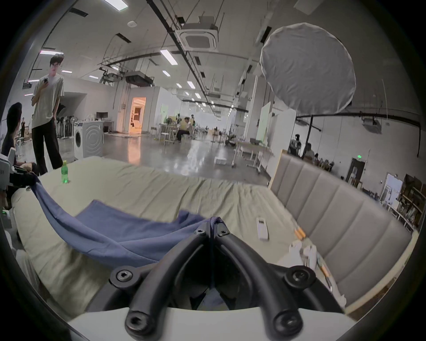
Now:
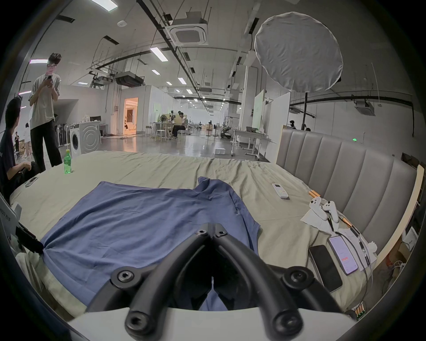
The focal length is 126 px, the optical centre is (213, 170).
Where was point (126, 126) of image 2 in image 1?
[132, 124]
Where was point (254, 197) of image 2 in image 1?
hidden
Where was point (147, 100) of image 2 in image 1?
[155, 101]
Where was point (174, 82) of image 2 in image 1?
[184, 84]
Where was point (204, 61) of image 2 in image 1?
[215, 67]
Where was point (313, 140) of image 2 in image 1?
[310, 174]
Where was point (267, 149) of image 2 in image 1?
[269, 162]
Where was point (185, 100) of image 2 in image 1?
[194, 103]
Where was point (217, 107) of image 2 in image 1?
[225, 112]
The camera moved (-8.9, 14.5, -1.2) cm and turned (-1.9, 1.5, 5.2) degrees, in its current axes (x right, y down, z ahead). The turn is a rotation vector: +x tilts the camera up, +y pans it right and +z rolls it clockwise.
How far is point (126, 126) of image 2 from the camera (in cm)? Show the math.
Match in image 1: (132, 124)
Lens distortion: too large to triangulate
Depth by eye ≈ 619.7 cm
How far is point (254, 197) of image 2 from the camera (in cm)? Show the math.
Match in image 1: hidden, so can't triangulate
Depth by eye ≈ 52.1 cm
